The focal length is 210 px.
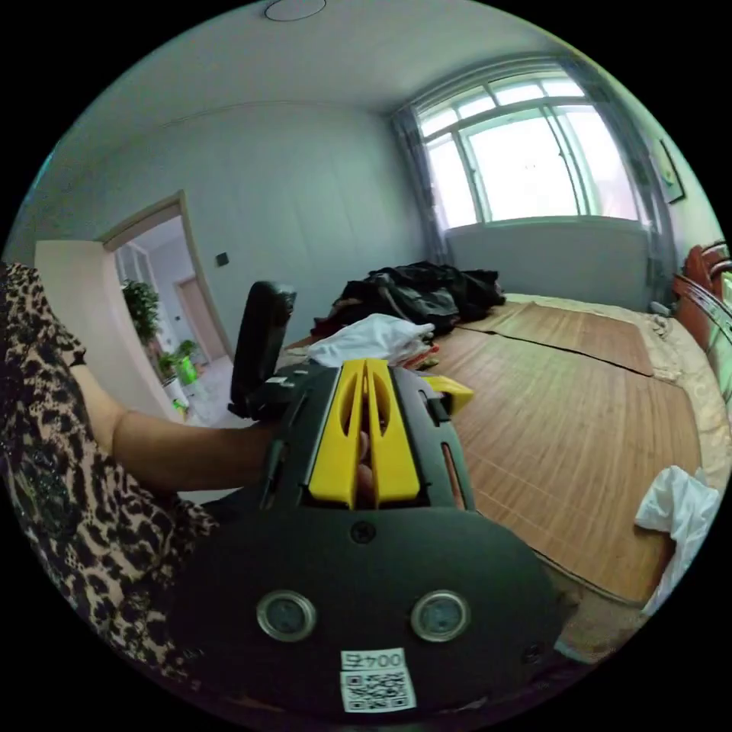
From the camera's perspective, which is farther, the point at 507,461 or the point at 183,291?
the point at 183,291

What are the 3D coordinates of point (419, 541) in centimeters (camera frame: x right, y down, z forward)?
(1.3, 4.3, 4.3)

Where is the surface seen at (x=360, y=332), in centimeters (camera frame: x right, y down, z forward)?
(-2.7, -14.2, 77.3)

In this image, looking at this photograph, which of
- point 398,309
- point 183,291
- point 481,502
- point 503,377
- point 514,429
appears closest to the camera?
point 481,502

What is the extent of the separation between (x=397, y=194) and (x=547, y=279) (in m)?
1.97

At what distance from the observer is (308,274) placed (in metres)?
1.85

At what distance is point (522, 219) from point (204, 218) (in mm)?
2982

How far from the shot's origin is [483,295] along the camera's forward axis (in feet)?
3.61

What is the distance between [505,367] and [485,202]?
236.6 centimetres

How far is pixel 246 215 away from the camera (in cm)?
140.7

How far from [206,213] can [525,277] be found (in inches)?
119.77

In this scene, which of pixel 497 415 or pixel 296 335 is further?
pixel 296 335

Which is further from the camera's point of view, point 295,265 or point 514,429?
point 295,265

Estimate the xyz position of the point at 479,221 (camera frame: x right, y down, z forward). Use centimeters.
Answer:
(126.9, -168.2, 186.5)

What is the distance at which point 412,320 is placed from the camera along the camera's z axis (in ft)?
3.21

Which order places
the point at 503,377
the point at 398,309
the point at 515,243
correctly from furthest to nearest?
the point at 515,243
the point at 398,309
the point at 503,377

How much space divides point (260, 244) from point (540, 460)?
2.20 m

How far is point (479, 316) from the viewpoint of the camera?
3.456ft

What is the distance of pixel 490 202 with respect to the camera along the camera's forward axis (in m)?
1.71

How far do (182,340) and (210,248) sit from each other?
3.50m

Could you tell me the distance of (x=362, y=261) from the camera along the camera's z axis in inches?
82.63

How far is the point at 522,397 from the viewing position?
0.48 metres

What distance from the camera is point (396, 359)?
0.65m
